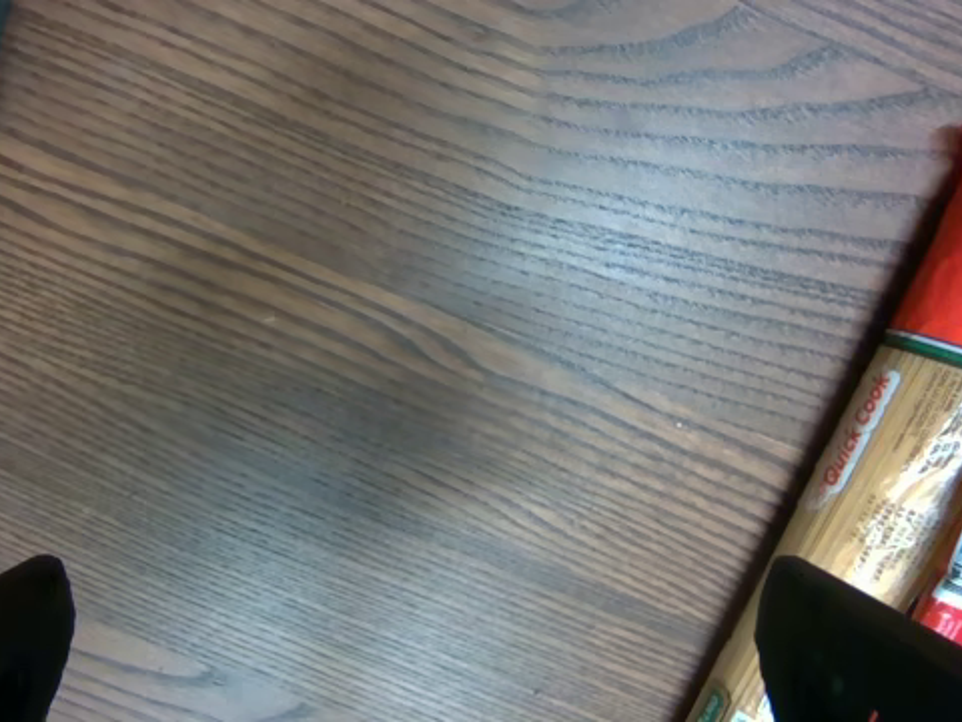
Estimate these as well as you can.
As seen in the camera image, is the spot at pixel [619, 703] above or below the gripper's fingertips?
below

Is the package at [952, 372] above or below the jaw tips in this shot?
above

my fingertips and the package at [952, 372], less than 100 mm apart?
nope

